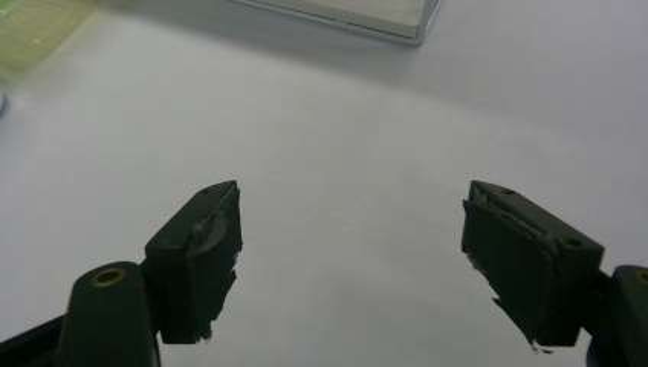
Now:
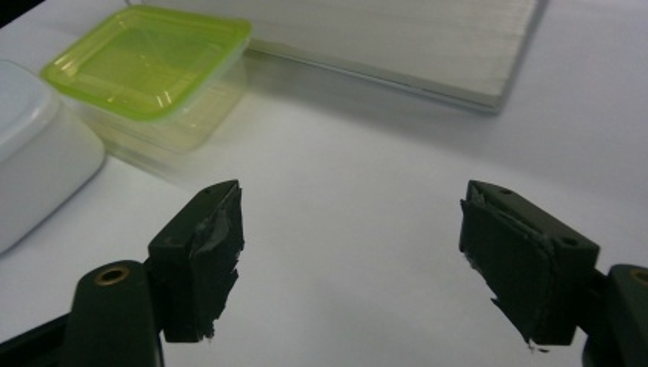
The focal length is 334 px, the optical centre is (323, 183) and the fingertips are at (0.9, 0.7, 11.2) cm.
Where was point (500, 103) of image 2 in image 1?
[419, 33]
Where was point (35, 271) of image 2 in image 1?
out of view
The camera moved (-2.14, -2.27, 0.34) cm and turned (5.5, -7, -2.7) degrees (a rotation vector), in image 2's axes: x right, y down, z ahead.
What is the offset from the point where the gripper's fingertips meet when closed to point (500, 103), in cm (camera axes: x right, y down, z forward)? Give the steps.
Same point in image 1: (419, 33)
Lens distortion: small
Corrected for the turn = (419, 33) rotated by (-5.5, 7, 2.7) degrees = (467, 70)
Shift in x = 467 - 500 = -33 px
Pixels from centre = 467 - 323 = 144 px
Depth = (focal length * move right - pixels from centre * move ahead) / shift = (334 * (-2.14) - 144 * 0.34) / (-33) = (-714.76 - 48.96) / (-33) = -763.72 / (-33) = 23.1 cm
Right of the camera = (x - centre x) * depth / focal length = (500 - 323) * 23.1 / 334 = 12.2 cm
Down from the camera = (y - centre y) * depth / focal length = (103 - 183) * 23.1 / 334 = -5.5 cm
Offset = (right, down, depth) - fingertips = (12.2, -5.5, 23.1) - (0.9, 0.7, 11.2) = (11.3, -6.2, 11.9) cm
Between the fingers? no
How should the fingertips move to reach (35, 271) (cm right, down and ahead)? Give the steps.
Same point in image 1: out of view, so can't triangulate
Estimated depth ≈ 22.0 cm
Right of the camera ≈ -19.2 cm
Down from the camera ≈ 5.9 cm
Offset = (right, down, depth) - fingertips = (-19.2, 5.9, 22.0) - (0.9, 0.7, 11.2) = (-20.1, 5.2, 10.8) cm
Between the fingers? no
